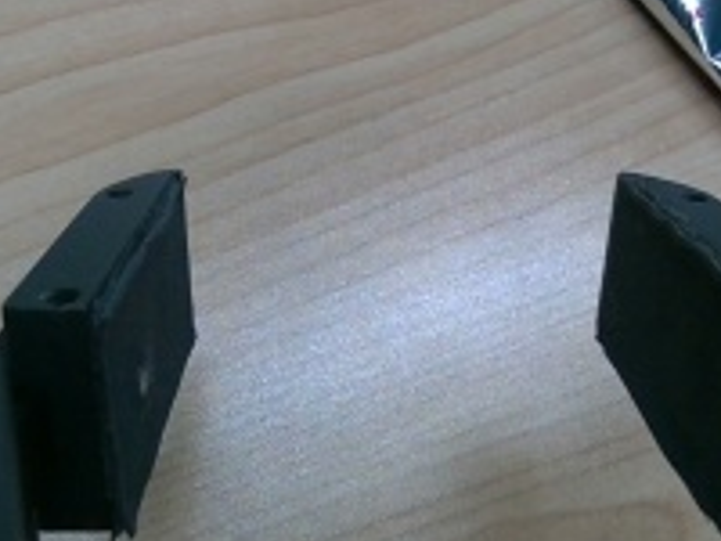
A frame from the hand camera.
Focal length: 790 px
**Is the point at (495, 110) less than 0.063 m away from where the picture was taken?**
no

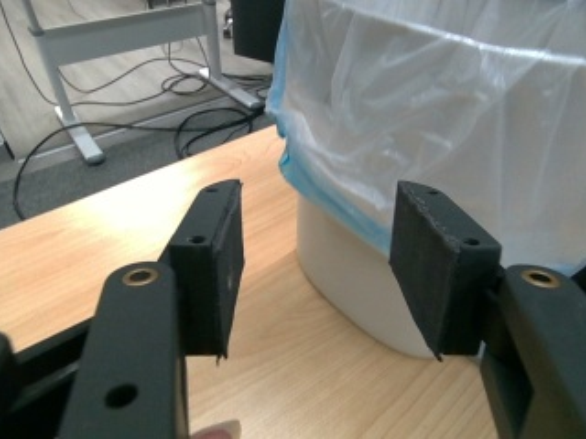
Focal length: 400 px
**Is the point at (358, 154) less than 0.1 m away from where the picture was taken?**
no

